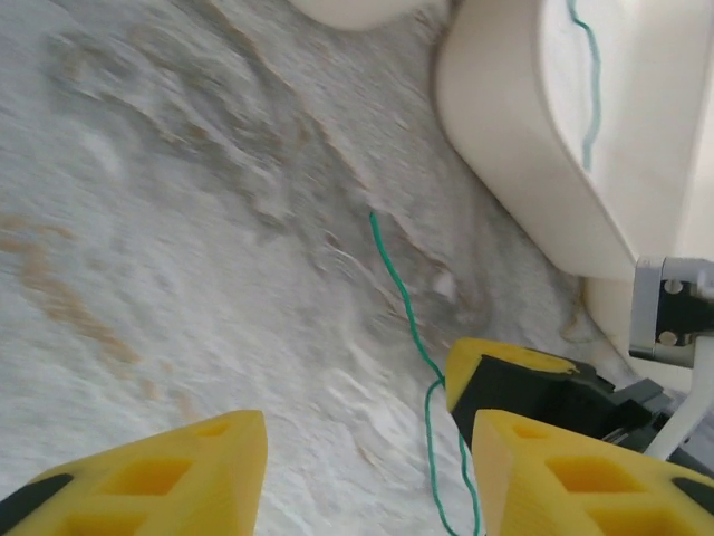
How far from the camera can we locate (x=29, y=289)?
0.459 ft

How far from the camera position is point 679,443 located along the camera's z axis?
0.16 meters

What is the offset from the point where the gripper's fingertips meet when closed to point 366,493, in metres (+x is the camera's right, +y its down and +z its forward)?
(0.001, 0.088, 0.146)

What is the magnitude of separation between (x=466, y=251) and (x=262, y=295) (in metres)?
0.15

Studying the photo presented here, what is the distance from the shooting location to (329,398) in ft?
0.72

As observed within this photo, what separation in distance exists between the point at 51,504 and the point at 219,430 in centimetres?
2.7

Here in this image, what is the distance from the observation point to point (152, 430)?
0.17 m

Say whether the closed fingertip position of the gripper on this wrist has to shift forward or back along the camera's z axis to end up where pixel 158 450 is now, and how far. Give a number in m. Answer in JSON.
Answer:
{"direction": "back", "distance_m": 0.021}

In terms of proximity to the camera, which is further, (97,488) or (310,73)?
(310,73)

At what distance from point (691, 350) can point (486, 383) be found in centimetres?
8.1

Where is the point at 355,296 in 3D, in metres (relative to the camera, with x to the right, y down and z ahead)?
(-0.004, 0.015, 0.231)

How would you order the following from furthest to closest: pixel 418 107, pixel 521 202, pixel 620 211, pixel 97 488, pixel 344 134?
1. pixel 620 211
2. pixel 521 202
3. pixel 418 107
4. pixel 344 134
5. pixel 97 488

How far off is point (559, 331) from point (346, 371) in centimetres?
24.5

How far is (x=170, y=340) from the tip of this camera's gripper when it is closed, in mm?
108

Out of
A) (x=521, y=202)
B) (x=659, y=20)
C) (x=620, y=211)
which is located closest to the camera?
(x=521, y=202)

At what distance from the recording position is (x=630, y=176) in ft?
1.32

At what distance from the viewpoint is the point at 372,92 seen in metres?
0.24

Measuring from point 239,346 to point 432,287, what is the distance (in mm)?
130

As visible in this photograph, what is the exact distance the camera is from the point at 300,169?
0.21 m

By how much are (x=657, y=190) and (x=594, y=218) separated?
164 millimetres

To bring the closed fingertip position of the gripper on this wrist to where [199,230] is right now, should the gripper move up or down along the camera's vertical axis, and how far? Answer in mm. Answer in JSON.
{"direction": "up", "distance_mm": 50}

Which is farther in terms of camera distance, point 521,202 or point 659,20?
point 659,20

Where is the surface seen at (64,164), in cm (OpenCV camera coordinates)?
(-10.0, -3.5, 14.5)

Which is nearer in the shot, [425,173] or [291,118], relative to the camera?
[291,118]

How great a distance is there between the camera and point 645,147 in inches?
16.08

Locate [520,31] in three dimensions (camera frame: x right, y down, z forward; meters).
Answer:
(0.076, -0.114, 0.210)

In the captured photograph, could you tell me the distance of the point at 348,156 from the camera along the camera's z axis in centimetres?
22.6
